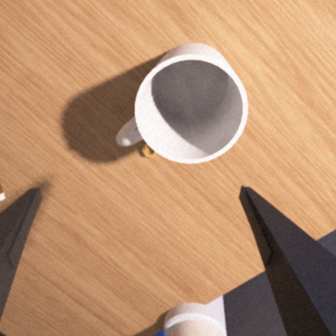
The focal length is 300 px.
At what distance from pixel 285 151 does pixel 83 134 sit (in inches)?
8.93

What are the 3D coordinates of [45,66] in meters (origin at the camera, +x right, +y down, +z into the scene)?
(-0.133, -0.110, 0.318)

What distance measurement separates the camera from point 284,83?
0.308 meters

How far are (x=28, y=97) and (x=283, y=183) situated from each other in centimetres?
30.6

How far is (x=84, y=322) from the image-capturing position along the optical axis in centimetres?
49.4

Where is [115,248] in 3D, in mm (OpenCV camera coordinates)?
(-73, 111, 420)

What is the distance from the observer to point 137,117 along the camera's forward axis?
0.220m

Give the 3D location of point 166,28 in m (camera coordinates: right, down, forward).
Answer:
(-0.002, -0.136, 0.293)

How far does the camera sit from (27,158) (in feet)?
1.214

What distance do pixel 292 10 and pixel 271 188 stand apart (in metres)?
0.184

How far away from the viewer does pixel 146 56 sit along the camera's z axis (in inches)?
12.06

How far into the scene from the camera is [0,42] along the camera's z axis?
0.310 meters

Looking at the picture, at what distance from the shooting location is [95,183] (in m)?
0.377

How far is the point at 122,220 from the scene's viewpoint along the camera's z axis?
39.9 centimetres

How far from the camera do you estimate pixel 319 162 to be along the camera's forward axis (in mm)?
342
